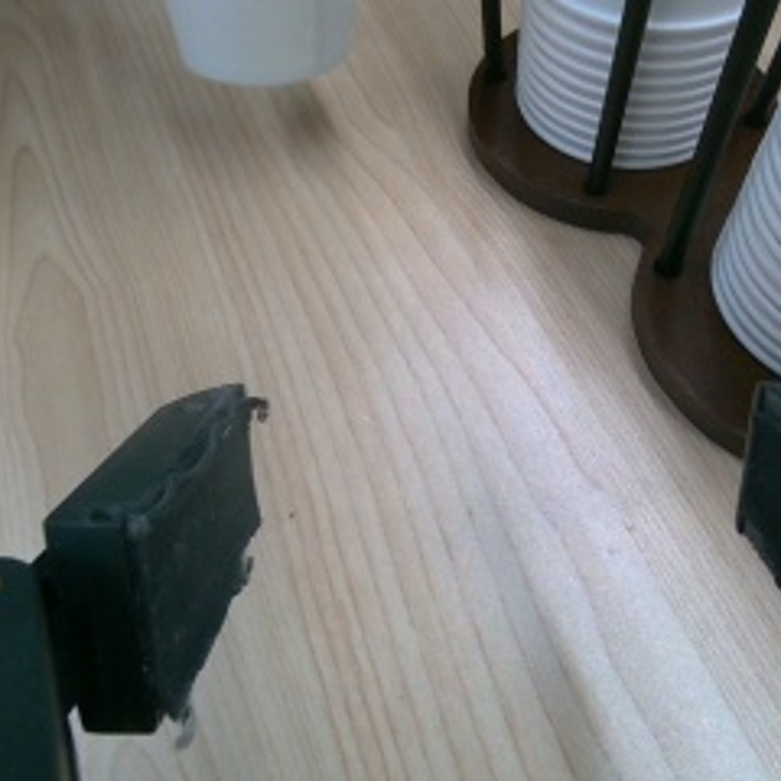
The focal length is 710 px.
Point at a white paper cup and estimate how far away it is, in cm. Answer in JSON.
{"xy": [252, 40], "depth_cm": 20.4}
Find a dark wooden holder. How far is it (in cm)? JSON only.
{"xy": [707, 372], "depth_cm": 19.2}
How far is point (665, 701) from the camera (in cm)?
16.2
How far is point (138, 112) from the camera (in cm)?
27.2
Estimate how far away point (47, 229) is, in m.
0.24
